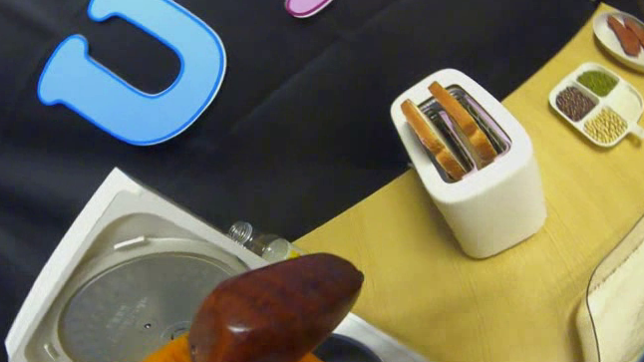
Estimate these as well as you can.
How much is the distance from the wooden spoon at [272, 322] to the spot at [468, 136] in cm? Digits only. 28.1
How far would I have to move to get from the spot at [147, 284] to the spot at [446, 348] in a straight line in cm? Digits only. 35.7
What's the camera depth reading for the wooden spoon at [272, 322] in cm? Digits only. 6.8
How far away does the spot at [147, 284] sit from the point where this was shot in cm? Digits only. 20.3
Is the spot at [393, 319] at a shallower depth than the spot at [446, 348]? No
